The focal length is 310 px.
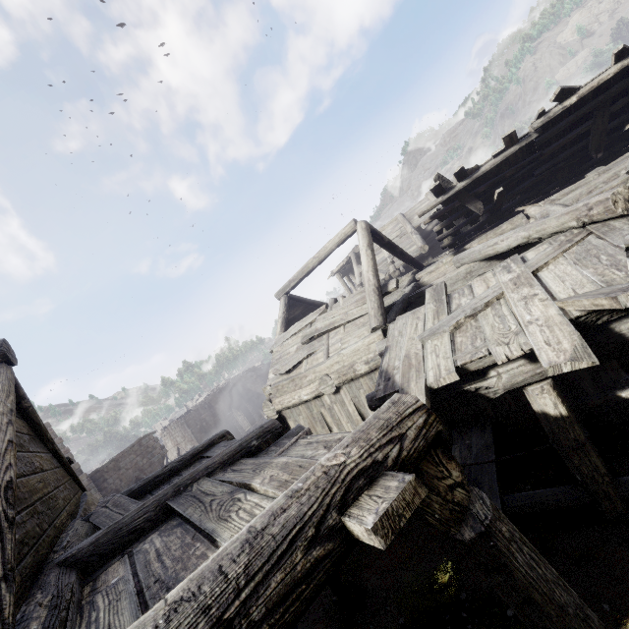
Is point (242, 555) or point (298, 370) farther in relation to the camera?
point (298, 370)

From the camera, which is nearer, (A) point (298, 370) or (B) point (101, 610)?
(B) point (101, 610)

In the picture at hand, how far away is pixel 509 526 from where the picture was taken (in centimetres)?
222

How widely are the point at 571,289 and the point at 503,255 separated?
430 centimetres

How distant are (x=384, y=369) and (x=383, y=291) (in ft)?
11.1

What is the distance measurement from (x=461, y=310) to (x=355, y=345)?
10.1 feet

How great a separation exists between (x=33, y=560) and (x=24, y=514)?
53 centimetres

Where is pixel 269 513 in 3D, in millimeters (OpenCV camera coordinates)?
(-224, 997, 1576)

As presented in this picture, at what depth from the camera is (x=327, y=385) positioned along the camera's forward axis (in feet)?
29.1

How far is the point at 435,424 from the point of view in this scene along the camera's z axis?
2217 mm

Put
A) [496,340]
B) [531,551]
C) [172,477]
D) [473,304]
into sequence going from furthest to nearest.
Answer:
1. [473,304]
2. [172,477]
3. [496,340]
4. [531,551]

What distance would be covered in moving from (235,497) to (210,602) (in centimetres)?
124

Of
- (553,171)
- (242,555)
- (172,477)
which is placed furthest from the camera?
(553,171)

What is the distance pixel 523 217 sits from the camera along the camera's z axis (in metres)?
11.2

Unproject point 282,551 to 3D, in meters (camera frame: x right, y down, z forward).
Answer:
(-0.14, 1.07, 1.42)

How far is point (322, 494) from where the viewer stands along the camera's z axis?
1.64 meters

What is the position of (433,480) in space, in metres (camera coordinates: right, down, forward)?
(0.86, 1.20, 2.27)

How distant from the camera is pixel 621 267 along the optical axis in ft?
13.6

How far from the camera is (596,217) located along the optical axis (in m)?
5.14

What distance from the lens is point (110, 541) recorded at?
2.74 meters

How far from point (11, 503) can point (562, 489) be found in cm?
679

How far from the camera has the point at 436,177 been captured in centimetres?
1069
